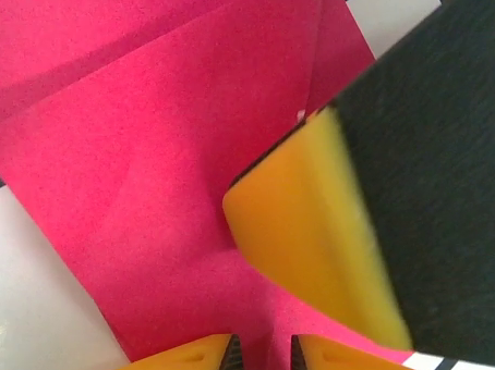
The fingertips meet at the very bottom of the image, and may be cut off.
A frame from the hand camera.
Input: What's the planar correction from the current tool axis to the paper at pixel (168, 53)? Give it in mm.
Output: 22 mm to the left and 58 mm up.
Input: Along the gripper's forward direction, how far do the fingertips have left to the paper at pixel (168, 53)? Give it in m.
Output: Approximately 0.03 m.
